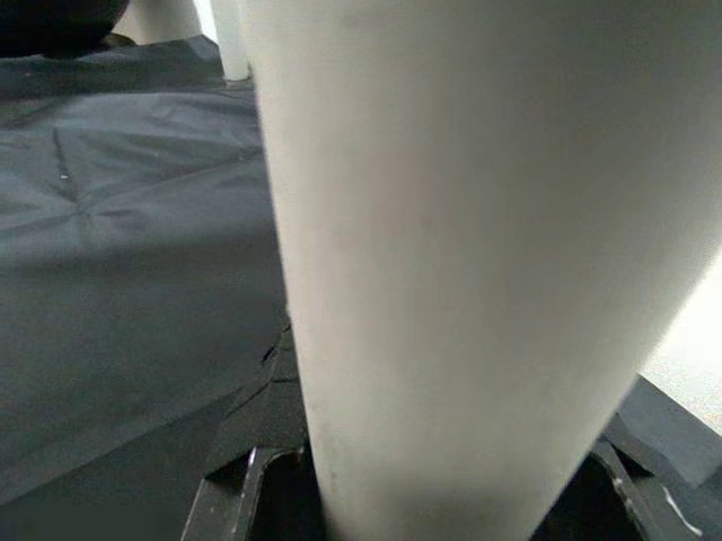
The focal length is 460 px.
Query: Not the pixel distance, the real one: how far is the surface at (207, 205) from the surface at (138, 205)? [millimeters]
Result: 38 millimeters
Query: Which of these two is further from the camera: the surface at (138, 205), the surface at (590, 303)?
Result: the surface at (138, 205)
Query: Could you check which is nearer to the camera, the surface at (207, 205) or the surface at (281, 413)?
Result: the surface at (281, 413)
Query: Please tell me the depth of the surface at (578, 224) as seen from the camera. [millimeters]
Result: 39 millimeters
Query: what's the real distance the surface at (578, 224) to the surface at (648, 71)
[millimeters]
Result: 13 millimeters
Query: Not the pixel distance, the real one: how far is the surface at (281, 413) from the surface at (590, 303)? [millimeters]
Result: 43 millimeters
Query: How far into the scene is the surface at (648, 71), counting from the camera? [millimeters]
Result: 33 millimeters
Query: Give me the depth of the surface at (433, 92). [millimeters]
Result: 37 millimeters
